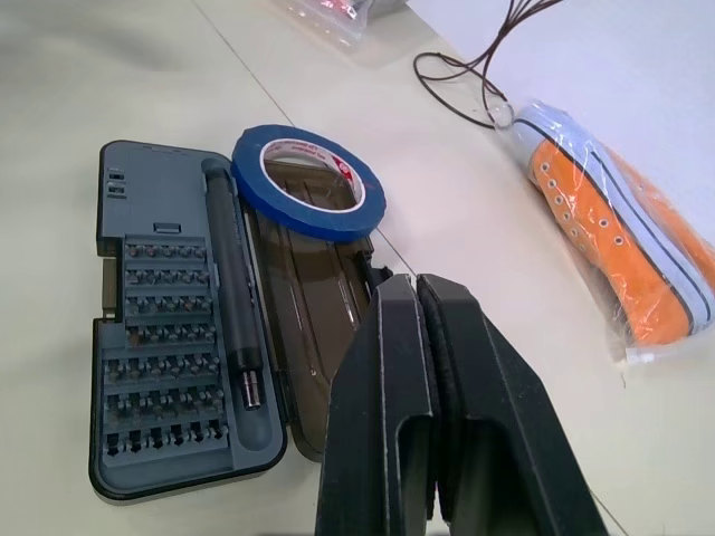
Depth-wise, point (133, 229) exceeds point (501, 347) by 17 centimetres.
The scene depth at point (447, 66) is 65 centimetres.
Point (406, 53) lies at roughly 63 centimetres from the camera.
As the crow flies, point (501, 347) to point (188, 250) is 21 centimetres.
In terms of distance to the camera, between point (427, 392) and point (632, 262) the larger belongs to point (632, 262).
The depth of point (188, 250) is 24 centimetres.
